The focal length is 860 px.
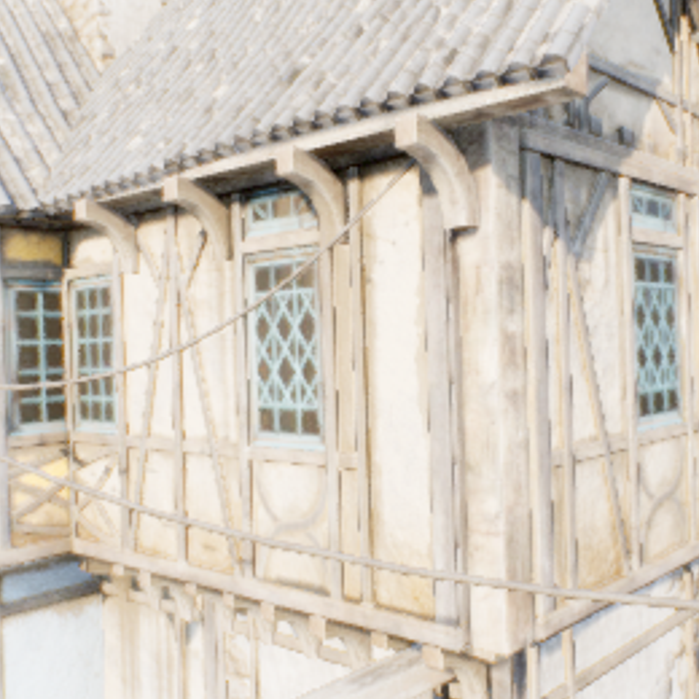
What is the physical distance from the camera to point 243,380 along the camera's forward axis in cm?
613

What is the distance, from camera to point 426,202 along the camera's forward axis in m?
4.94

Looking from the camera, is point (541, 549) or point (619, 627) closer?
point (541, 549)

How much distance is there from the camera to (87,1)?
372 inches

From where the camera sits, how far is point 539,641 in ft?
17.4

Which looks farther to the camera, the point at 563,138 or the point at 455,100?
the point at 563,138

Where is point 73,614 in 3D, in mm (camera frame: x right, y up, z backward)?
(-2642, -2562, -8524)

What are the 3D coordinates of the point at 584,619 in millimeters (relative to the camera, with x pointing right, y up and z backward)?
(1594, -1813, -5709)

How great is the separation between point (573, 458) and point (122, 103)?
5.35 meters

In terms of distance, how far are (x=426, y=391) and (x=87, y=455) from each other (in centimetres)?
390

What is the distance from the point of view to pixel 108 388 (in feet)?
24.4

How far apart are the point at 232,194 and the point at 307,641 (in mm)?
3360

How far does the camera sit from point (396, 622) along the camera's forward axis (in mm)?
5171

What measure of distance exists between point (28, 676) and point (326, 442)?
4.56 metres

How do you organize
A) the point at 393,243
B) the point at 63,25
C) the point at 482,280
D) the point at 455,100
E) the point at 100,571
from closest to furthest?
the point at 455,100 < the point at 482,280 < the point at 393,243 < the point at 100,571 < the point at 63,25

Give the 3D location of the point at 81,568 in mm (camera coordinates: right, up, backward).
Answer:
(-2438, -2014, -8097)

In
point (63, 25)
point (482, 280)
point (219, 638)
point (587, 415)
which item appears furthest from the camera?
point (63, 25)

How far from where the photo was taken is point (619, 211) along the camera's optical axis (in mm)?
5877

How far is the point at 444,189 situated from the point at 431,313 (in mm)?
708

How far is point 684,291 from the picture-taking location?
6.58 meters

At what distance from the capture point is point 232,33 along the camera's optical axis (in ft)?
24.3

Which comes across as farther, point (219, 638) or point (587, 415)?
point (219, 638)

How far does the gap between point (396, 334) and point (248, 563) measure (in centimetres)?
212
